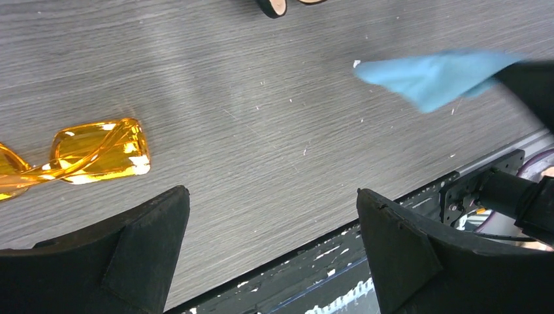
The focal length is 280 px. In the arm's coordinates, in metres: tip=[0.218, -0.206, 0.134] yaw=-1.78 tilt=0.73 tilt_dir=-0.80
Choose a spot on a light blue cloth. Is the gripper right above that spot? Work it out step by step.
Light blue cloth: at (433, 78)
Where the gripper would land: (214, 144)
Gap right in the image: about 0.153 m
Gap up in the image: about 0.056 m
Image right, in the arm's axes = (cos(yaw), sin(yaw)) = (cos(-1.78), sin(-1.78)) = (-0.208, -0.978)
Image up, in the arm's axes = (-sin(yaw), cos(yaw)) = (0.978, -0.208)
Move = gap right * image right + gap up * image up = 0.153 * (-0.208, -0.978) + 0.056 * (0.978, -0.208) = (0.023, -0.161) m
New position = tip + move = (0.218, -0.206) + (0.023, -0.161) = (0.241, -0.367) m
Distance to move = sqrt(0.023^2 + (-0.161)^2) = 0.163 m
Lined up (within 0.02 m)? 0.163 >= 0.02, so no
